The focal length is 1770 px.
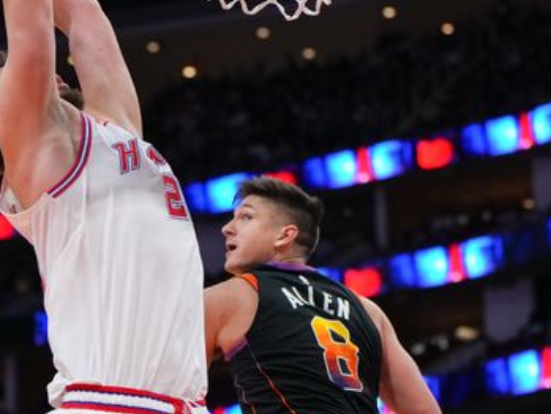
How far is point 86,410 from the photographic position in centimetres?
454

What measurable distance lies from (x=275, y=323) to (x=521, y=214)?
28.1m

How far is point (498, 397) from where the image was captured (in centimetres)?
3088

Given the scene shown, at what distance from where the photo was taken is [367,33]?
4057 cm

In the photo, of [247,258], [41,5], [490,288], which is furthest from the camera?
[490,288]

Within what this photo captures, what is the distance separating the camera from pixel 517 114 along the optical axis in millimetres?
33603

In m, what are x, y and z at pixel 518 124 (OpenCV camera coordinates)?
(4.56, -1.56, 33.52)

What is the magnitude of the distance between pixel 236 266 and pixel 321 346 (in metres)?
0.45

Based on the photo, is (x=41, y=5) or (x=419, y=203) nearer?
(x=41, y=5)

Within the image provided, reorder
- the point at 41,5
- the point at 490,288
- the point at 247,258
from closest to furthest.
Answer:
the point at 41,5, the point at 247,258, the point at 490,288

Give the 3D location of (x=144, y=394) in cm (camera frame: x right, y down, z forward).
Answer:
(-34, 48, 456)

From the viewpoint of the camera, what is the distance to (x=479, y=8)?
3945cm

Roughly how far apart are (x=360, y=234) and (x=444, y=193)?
6.26 ft

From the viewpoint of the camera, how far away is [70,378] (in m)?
4.60

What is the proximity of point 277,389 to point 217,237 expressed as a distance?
101 feet

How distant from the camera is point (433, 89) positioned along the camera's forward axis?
37099mm

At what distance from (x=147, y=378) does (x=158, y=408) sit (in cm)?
8

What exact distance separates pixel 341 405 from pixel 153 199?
1559 millimetres

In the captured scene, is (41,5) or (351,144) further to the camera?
(351,144)

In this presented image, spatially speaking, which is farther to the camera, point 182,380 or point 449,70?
point 449,70

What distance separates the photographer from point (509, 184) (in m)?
36.1

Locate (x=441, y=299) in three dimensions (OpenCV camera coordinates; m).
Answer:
(3.24, 1.80, 35.00)

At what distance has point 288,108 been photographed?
3817 centimetres
